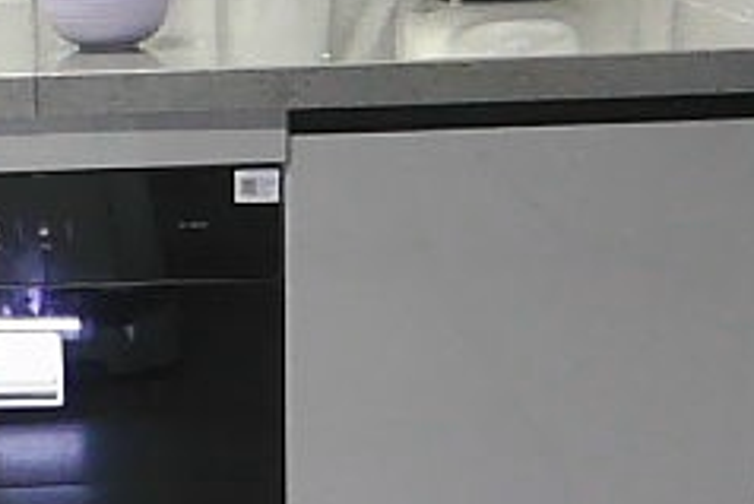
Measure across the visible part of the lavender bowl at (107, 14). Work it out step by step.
Physical size ≈ 11.9 cm
Endpoints: (45, 14), (166, 14)
Size in pixels = 166 - 45 = 121 px
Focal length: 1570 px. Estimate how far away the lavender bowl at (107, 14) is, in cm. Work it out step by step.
Distance from the camera = focal length · physical size / size in pixels = 1570 · 11.9 / 121 = 154.4 cm
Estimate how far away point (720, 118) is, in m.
1.42
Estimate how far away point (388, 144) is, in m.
1.43
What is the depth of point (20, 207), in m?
1.43
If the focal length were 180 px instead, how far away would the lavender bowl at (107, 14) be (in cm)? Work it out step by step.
Distance from the camera = focal length · physical size / size in pixels = 180 · 11.9 / 121 = 17.7 cm
